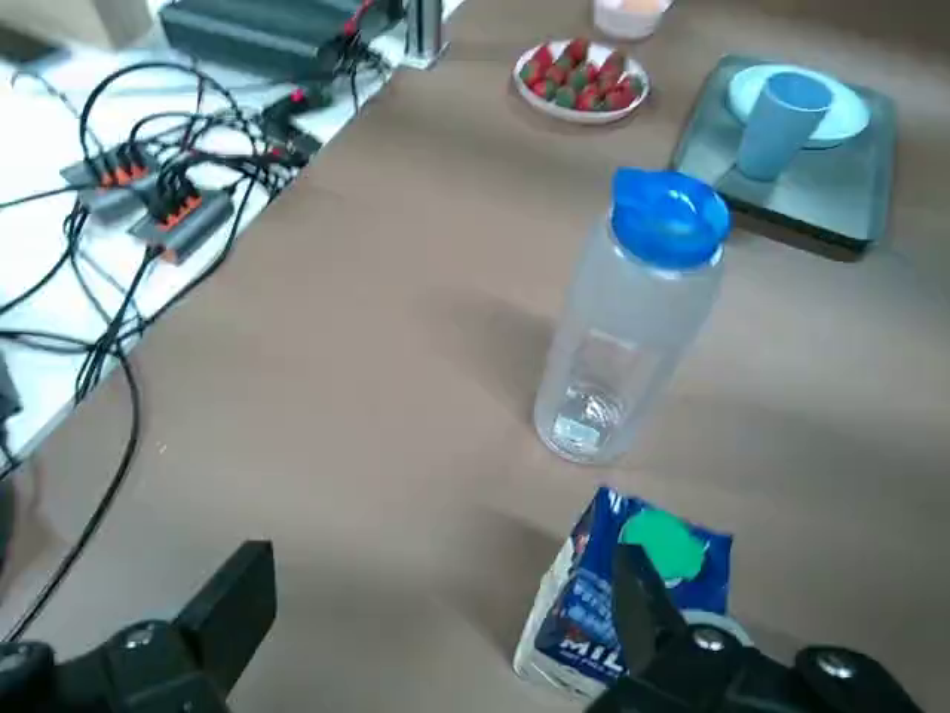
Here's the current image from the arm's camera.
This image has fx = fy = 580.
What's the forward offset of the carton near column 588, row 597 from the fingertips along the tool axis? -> It's 9.4 cm.
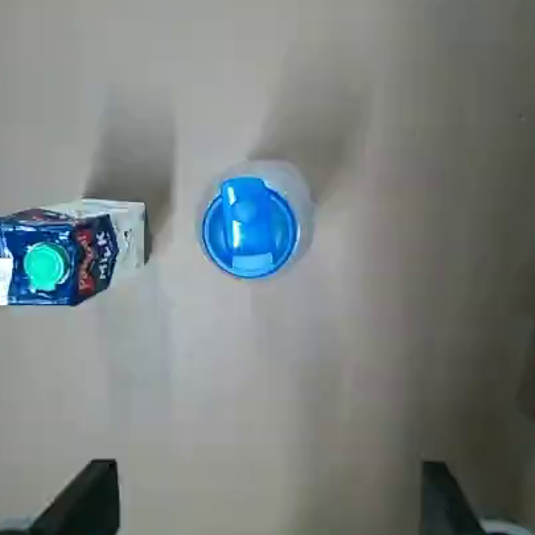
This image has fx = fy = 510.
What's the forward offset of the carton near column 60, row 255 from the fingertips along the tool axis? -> It's 26.9 cm.
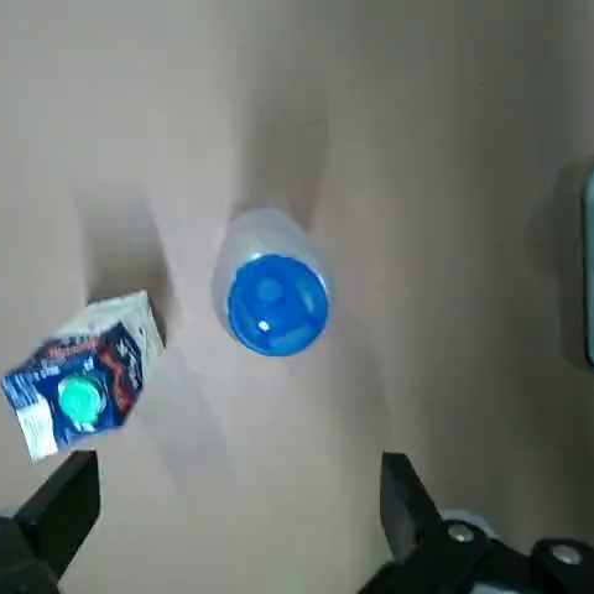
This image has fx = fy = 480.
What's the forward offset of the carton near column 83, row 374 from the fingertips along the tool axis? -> It's 20.2 cm.
